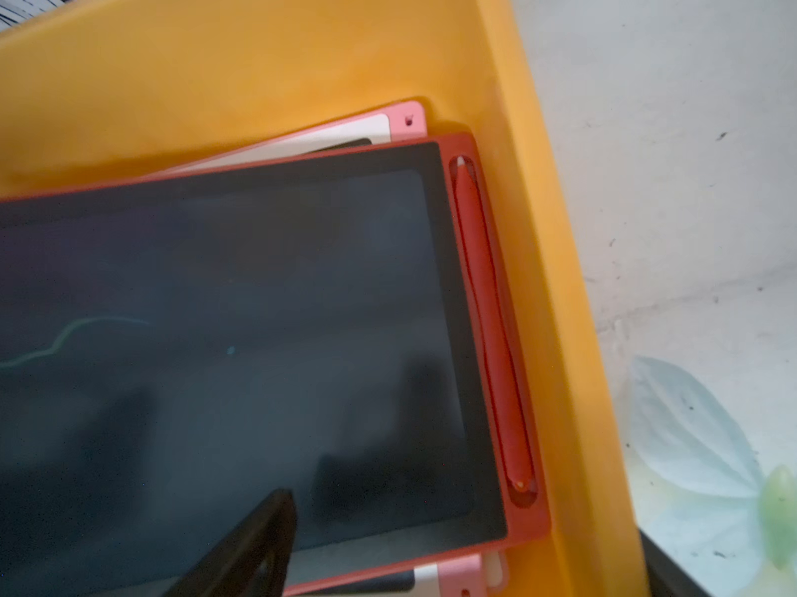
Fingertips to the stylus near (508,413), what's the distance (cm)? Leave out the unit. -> 3.6
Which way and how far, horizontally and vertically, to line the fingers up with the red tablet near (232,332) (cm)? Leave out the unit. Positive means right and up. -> -7.4, 2.8
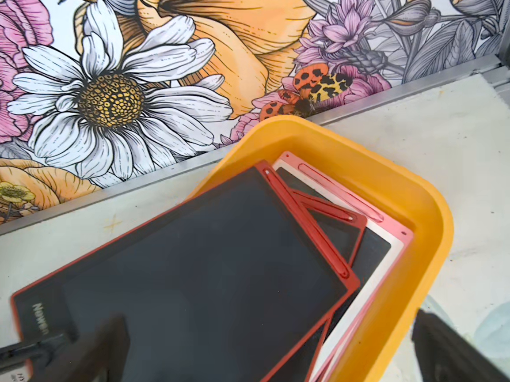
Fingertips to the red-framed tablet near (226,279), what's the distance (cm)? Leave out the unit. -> 15.4
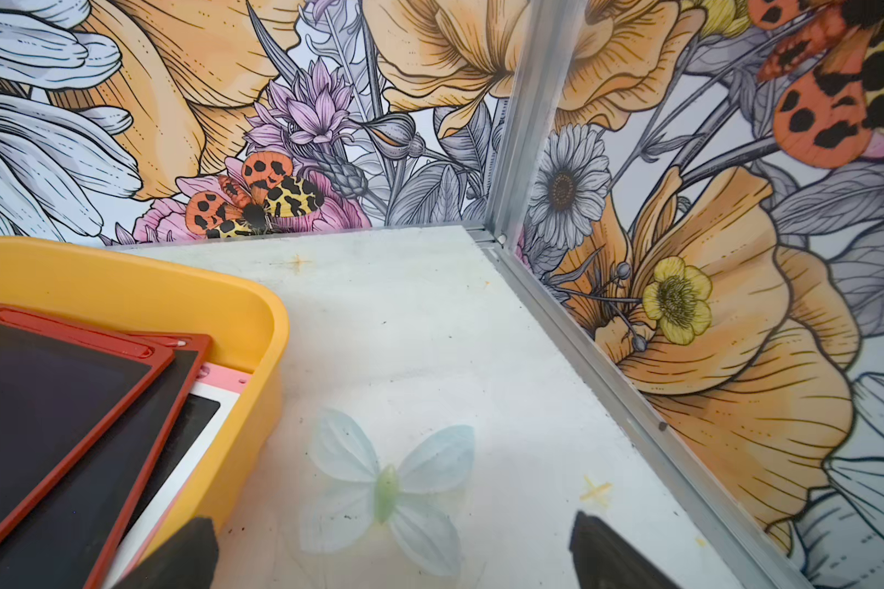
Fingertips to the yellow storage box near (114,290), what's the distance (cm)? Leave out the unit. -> 25.5
